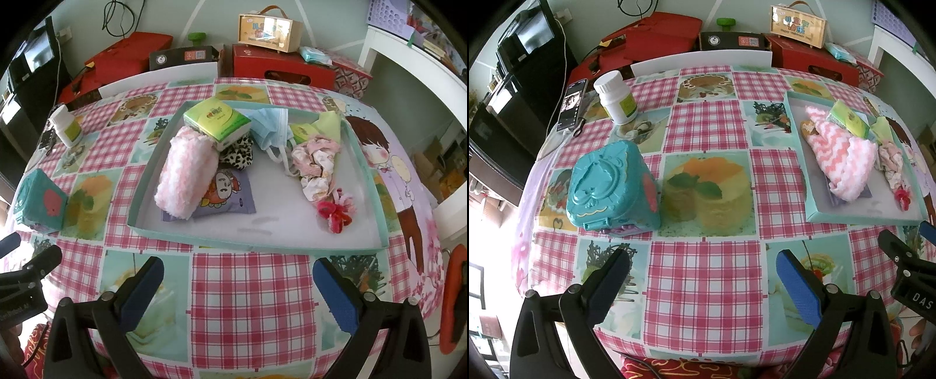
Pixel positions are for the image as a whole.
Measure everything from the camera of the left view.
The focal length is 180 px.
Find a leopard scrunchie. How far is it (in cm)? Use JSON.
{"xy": [237, 156], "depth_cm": 19.7}
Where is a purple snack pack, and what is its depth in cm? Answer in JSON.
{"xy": [227, 193], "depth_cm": 18.9}
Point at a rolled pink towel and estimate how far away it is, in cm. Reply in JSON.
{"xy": [187, 178], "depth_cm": 14.3}
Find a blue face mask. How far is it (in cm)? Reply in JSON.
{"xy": [272, 130], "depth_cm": 20.0}
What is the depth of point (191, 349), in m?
0.127
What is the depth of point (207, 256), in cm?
17.7
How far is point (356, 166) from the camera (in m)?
0.233
